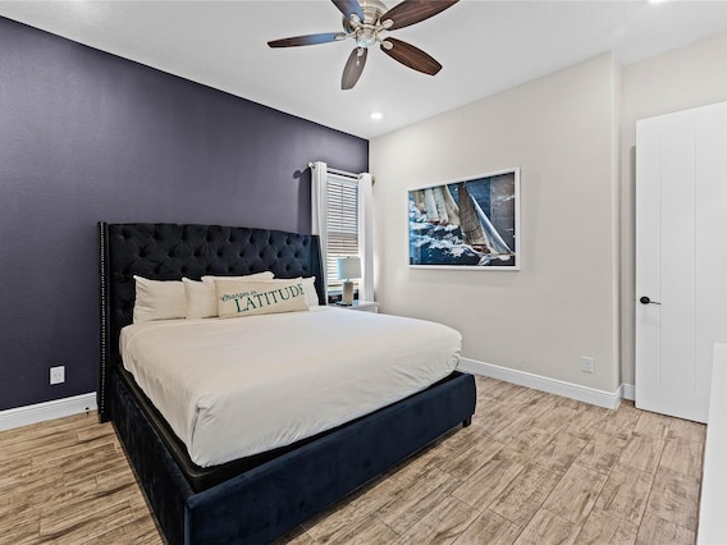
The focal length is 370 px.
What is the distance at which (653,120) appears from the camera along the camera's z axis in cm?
285

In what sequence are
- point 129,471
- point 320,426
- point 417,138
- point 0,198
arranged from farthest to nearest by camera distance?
point 417,138 > point 0,198 > point 129,471 > point 320,426

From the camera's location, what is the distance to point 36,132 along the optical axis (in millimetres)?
2682

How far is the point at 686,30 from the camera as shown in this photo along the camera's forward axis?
2.62 metres

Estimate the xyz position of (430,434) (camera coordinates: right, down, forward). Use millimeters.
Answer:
(410, 986, 2239)

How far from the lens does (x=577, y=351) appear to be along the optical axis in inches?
123

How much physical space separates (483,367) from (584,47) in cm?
293

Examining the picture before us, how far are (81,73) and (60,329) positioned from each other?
1.98 meters

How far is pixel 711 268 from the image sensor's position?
2.62 m

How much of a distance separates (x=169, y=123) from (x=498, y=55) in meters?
2.88

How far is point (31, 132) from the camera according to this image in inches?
105

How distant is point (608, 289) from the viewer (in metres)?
2.95

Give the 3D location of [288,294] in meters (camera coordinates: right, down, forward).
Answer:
(-0.67, 0.20, 3.27)

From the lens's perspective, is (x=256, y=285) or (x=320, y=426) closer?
(x=320, y=426)

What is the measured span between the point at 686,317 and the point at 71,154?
4803 mm

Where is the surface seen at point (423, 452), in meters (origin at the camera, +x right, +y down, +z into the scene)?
(0.37, 1.12, 2.30)

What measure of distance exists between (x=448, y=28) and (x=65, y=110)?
2919mm

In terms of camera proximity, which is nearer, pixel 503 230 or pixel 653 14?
pixel 653 14

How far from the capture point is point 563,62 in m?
3.06

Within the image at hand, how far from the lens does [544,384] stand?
3.32 meters

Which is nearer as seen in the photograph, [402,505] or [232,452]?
[232,452]

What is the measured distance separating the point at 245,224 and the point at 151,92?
1.38m

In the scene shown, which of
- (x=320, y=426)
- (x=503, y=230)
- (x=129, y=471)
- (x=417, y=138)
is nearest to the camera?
(x=320, y=426)
